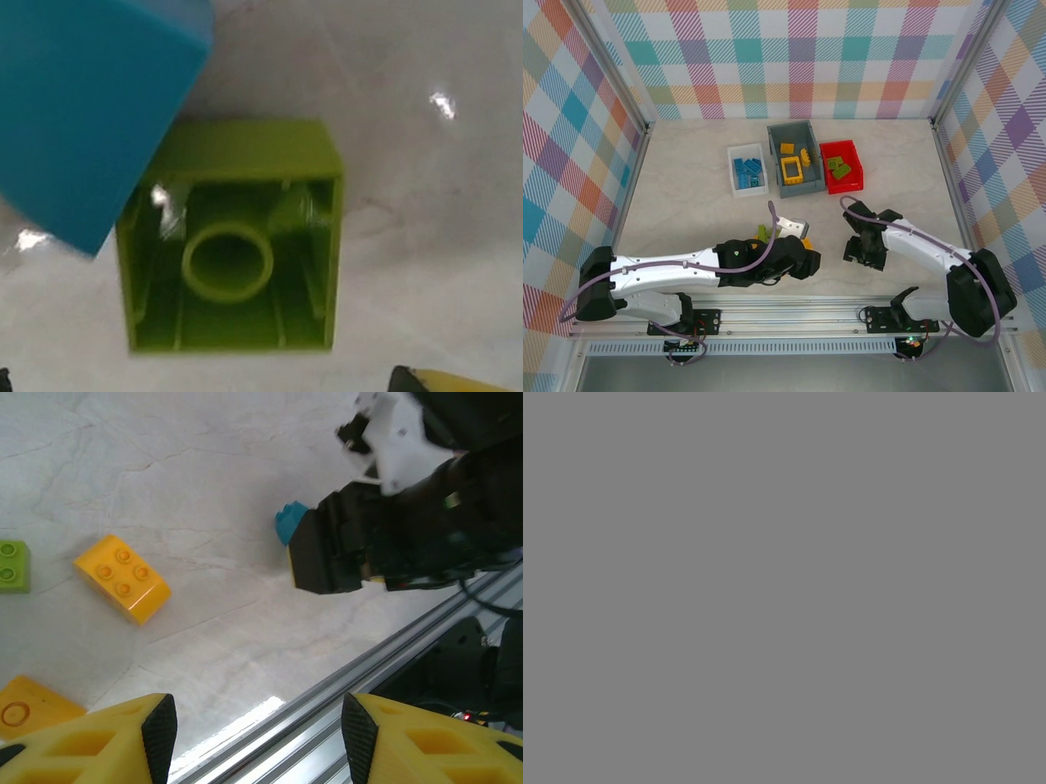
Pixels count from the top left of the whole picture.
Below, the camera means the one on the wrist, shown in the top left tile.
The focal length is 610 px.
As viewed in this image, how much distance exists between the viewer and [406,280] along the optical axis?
0.12 meters

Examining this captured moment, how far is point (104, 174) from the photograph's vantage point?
70 millimetres

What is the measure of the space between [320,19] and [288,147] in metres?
0.02

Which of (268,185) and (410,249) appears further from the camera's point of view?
(410,249)

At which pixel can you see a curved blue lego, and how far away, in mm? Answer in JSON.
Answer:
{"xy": [59, 65], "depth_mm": 63}

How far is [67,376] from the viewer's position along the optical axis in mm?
124

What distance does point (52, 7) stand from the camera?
0.06m

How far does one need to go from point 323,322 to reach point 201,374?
0.04 metres

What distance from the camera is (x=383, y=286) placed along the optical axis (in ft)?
0.39

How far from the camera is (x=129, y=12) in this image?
0.200 feet

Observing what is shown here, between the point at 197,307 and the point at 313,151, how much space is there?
0.104ft

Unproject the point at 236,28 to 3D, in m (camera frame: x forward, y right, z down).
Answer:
(0.094, -0.004, -0.026)

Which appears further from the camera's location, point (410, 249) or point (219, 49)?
point (410, 249)

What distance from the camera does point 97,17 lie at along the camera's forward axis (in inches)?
2.40

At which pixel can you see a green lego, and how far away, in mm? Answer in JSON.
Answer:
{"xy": [233, 242], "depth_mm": 95}

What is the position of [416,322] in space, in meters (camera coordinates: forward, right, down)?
(0.124, 0.030, 0.025)

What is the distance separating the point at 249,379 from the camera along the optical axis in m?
0.13

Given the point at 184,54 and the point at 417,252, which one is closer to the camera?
the point at 184,54

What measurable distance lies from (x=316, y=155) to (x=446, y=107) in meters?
0.03
